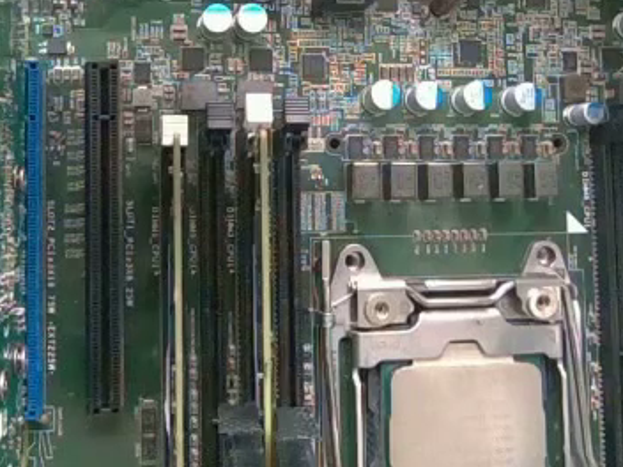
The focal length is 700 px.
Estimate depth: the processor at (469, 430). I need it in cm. 19.9
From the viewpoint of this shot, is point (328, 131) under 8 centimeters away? no
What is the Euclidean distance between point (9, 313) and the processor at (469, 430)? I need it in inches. 4.9
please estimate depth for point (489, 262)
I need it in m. 0.207
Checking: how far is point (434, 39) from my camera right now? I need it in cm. 20.2
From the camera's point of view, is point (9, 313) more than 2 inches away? yes
